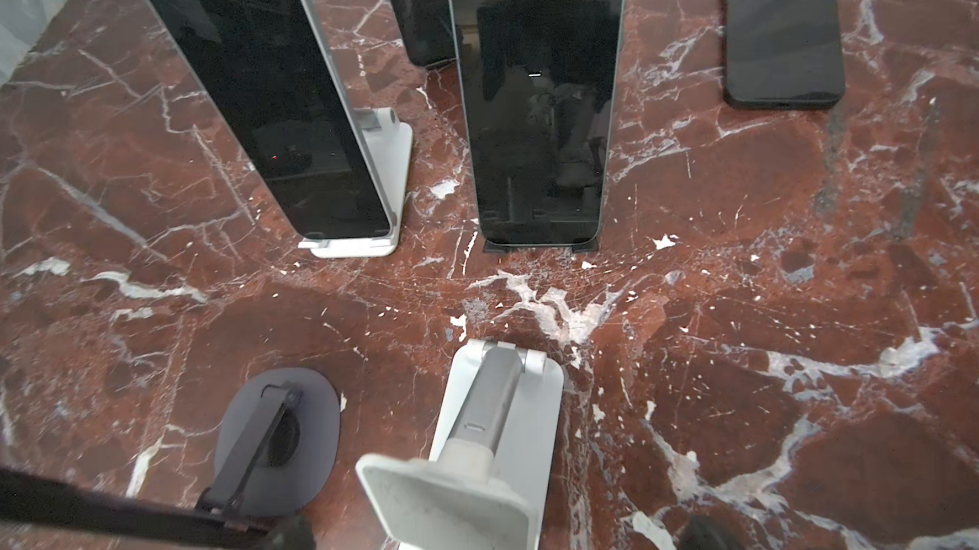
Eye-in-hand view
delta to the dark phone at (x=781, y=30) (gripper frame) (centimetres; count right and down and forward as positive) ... 21.3, -14.1, 26.7
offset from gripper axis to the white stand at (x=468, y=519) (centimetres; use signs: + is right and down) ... -0.7, 3.2
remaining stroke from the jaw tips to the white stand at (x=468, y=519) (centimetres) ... 2.7
